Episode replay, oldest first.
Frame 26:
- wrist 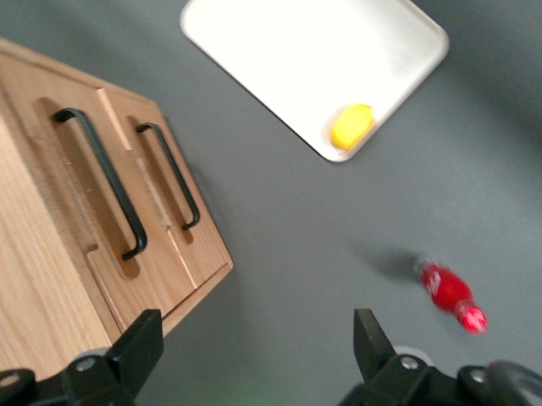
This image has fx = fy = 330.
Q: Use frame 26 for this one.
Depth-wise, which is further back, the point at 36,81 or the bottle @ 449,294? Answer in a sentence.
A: I'd go with the bottle @ 449,294.
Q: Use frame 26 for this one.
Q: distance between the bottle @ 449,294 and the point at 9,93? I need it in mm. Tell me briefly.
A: Best guess: 542 mm.
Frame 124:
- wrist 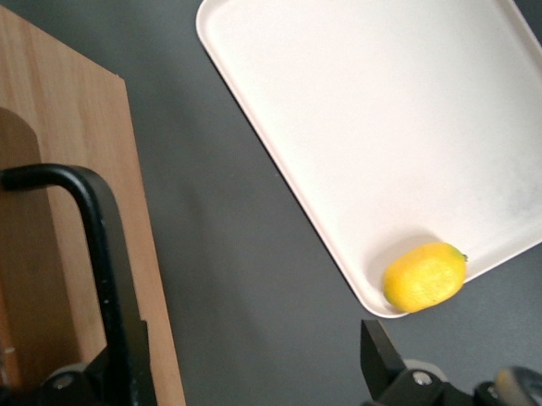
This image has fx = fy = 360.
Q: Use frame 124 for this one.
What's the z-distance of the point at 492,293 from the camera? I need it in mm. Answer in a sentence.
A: It's about 359 mm away.
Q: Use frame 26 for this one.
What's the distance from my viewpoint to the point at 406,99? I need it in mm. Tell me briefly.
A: 530 mm.
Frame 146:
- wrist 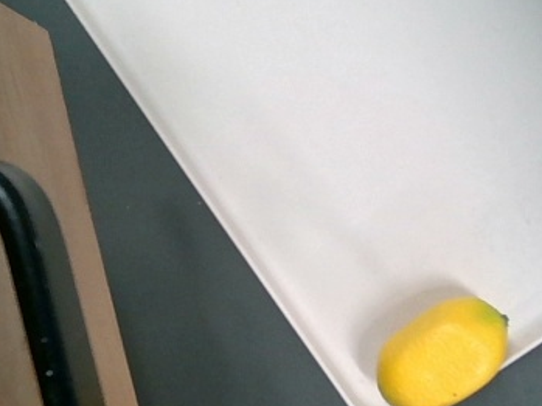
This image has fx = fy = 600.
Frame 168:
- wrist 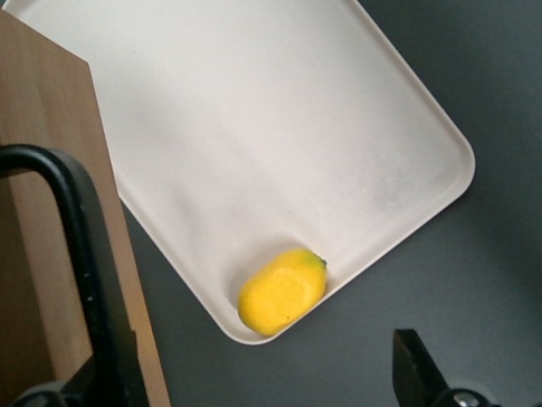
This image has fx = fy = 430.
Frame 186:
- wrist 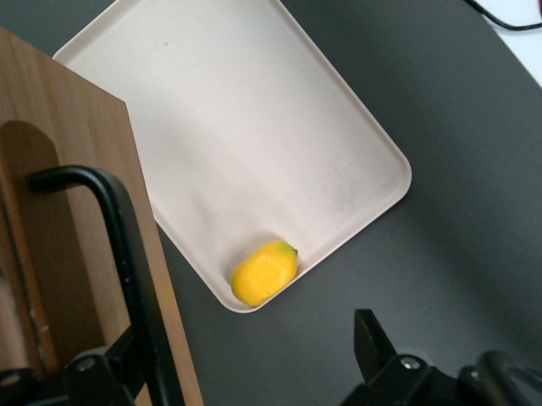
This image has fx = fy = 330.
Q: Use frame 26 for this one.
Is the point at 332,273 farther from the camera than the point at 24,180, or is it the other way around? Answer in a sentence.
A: My answer is the point at 332,273.
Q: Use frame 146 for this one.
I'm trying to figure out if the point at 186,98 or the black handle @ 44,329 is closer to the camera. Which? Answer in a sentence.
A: The black handle @ 44,329 is closest.
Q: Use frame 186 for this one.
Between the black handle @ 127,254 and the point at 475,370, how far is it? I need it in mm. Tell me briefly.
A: roughly 112 mm
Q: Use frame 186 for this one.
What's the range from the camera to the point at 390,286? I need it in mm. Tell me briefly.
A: Depth: 381 mm.
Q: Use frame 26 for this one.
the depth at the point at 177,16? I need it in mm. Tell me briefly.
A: 576 mm, roughly.
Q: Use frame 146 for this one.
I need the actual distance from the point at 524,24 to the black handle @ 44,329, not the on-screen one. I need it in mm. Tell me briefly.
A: Estimated: 334 mm.
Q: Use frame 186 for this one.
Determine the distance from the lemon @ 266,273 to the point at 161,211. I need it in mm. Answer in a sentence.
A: They're about 149 mm apart.
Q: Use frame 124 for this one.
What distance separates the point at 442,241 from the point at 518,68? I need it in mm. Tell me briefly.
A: ~183 mm
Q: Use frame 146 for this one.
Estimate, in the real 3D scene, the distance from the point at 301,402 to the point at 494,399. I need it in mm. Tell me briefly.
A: Around 122 mm.
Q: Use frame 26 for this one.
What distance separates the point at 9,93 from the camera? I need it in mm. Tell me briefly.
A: Maybe 296 mm.
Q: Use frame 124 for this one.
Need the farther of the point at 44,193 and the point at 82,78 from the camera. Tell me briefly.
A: Looks like the point at 82,78.
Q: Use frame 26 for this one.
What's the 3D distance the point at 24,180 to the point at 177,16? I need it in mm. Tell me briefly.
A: roughly 437 mm
